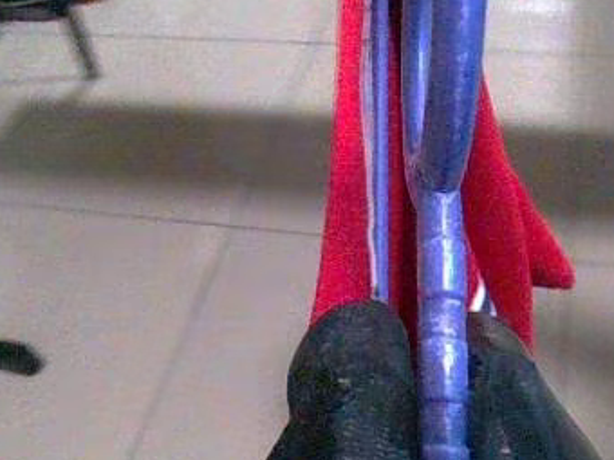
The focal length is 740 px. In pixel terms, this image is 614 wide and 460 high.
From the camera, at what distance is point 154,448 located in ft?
3.095

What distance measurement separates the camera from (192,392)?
99.2 cm

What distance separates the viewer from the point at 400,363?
75 mm

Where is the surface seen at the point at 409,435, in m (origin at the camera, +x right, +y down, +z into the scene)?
(0.009, 0.019, 0.066)

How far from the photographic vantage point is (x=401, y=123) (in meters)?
0.108

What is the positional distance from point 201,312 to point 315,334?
3.322 feet

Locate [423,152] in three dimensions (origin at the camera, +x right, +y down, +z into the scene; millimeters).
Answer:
(14, -9, 85)

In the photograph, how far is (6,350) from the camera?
3.446ft

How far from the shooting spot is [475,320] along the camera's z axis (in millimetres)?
85

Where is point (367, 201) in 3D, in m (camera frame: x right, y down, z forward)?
(0.009, -0.004, 0.108)

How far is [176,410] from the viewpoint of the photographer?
975 millimetres

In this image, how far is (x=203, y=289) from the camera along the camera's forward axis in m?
1.111

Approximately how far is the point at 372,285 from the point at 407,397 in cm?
3.4

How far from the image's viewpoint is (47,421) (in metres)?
0.991
